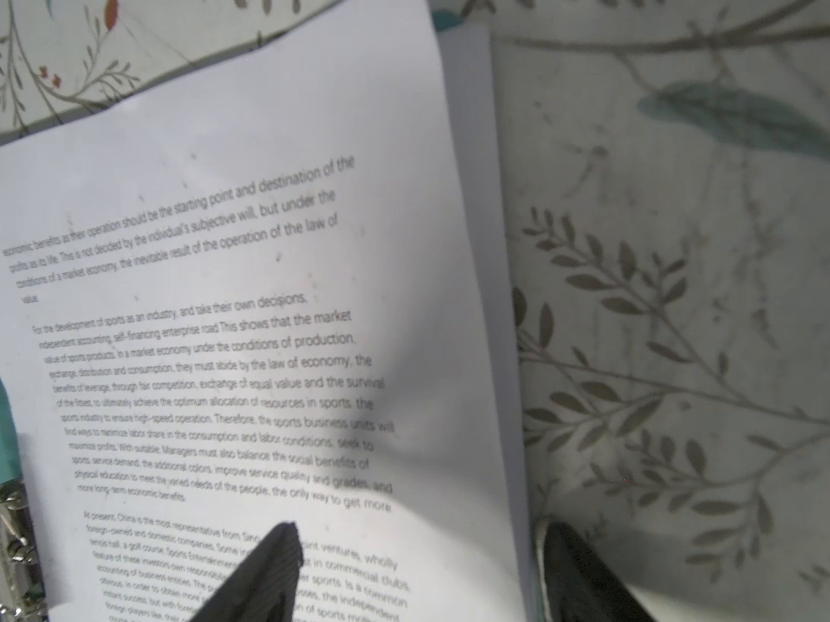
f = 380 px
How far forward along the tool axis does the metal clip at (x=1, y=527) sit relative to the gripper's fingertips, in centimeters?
5.2 centimeters
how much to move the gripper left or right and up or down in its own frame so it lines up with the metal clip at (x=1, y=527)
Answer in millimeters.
185 millimeters left / 62 millimeters down
